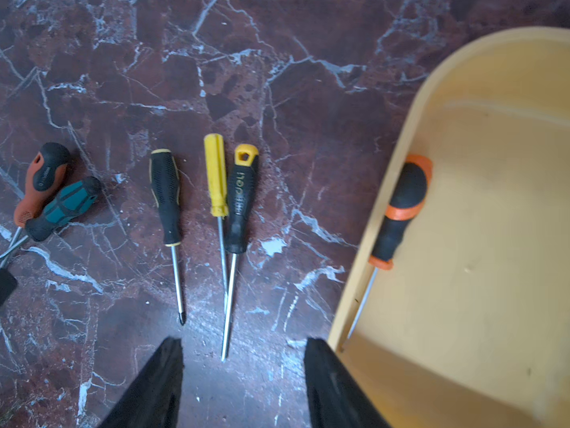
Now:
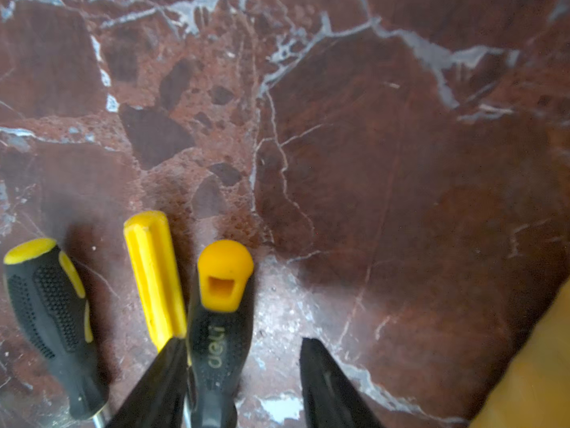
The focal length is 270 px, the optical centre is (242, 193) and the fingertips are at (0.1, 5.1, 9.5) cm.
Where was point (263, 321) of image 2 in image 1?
[263, 192]
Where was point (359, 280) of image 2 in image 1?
[309, 168]
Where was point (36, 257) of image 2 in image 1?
[165, 152]
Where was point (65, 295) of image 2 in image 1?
[173, 173]
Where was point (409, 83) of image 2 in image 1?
[325, 79]
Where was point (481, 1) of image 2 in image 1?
[350, 48]
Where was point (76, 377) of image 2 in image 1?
[170, 218]
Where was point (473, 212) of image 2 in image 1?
[357, 132]
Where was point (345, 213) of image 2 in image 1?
[301, 135]
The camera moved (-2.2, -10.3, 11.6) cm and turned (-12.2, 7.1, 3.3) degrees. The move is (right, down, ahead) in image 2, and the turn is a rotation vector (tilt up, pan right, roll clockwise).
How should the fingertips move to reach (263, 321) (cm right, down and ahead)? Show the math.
Match in image 1: (263, 192)
Lens distortion: small
Without the rotation = (263, 192) rotated by (12.2, -7.1, -3.3) degrees = (228, 133)
Shift in y = 133 - 321 = -188 px
Pixels from centre = 133 - 193 = -60 px
Depth = (focal length * move down - pixels from centre * move ahead) / shift = (270 * (-10.3) - (-60) * 11.6) / (-188) = (-2781 - (-696)) / (-188) = -2085 / (-188) = 11.1 cm
Right of the camera ≈ 0.8 cm
Down from the camera ≈ 4.9 cm
Offset = (right, down, depth) - fingertips = (0.8, 4.9, 11.1) - (0.1, 5.1, 9.5) = (0.7, -0.2, 1.6) cm
Between the fingers? maybe
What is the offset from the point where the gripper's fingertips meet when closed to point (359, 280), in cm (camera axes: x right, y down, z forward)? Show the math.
Match in image 1: (309, 168)
Lens distortion: small
Without the rotation = (309, 168) rotated by (12.2, -7.1, -3.3) degrees = (273, 106)
Shift in y = 106 - 280 = -174 px
Pixels from centre = 106 - 193 = -87 px
Depth = (focal length * move down - pixels from centre * move ahead) / shift = (270 * (-10.3) - (-87) * 11.6) / (-174) = (-2781 - (-1009.2)) / (-174) = -1771.8 / (-174) = 10.2 cm
Right of the camera ≈ 4.4 cm
Down from the camera ≈ 3.0 cm
Offset = (right, down, depth) - fingertips = (4.4, 3.0, 10.2) - (0.1, 5.1, 9.5) = (4.3, -2.1, 0.7) cm
Between the fingers? no
